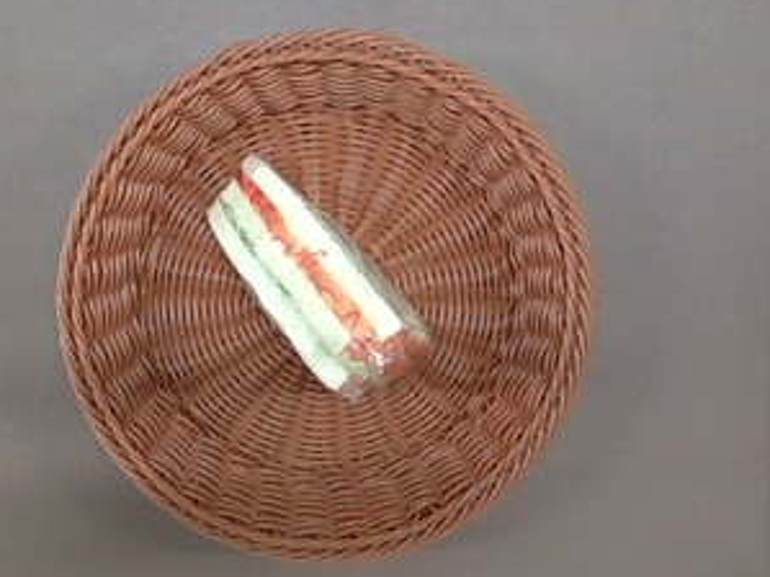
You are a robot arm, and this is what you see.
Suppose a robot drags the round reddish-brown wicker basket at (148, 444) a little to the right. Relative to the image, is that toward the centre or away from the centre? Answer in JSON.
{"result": "toward the centre"}

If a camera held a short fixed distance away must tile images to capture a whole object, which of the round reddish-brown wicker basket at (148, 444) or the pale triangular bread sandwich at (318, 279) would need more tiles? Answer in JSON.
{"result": "the round reddish-brown wicker basket"}

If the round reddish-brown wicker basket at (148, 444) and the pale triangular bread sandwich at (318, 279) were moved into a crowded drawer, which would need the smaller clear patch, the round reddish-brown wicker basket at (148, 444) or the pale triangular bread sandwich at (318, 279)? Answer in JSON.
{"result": "the pale triangular bread sandwich"}

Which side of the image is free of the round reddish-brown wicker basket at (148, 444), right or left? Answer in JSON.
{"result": "right"}

